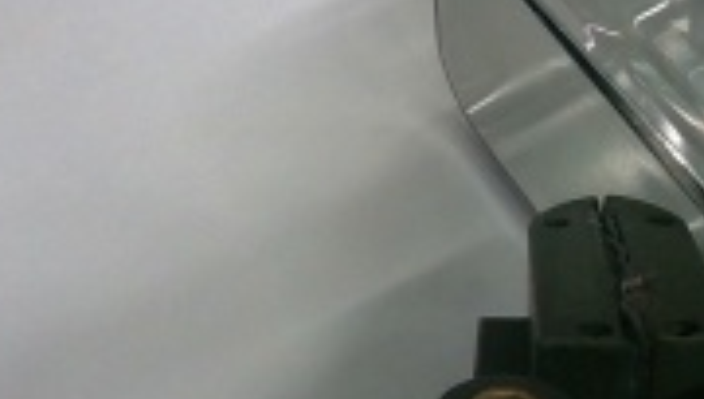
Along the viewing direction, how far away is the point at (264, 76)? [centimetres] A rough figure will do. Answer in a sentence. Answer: The point at (264, 76) lies at roughly 15 centimeters from the camera.
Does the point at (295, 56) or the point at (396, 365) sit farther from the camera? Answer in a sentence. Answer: Checking the point at (295, 56) against the point at (396, 365), the farther from the camera turns out to be the point at (295, 56).
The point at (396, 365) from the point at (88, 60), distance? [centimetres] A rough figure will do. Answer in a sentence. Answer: The real-world distance between the point at (396, 365) and the point at (88, 60) is approximately 8 centimeters.
